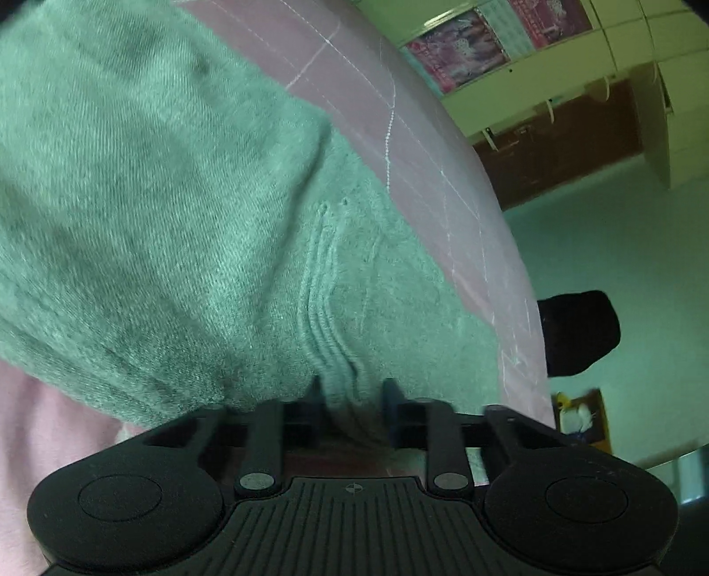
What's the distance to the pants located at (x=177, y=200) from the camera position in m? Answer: 0.11 m.
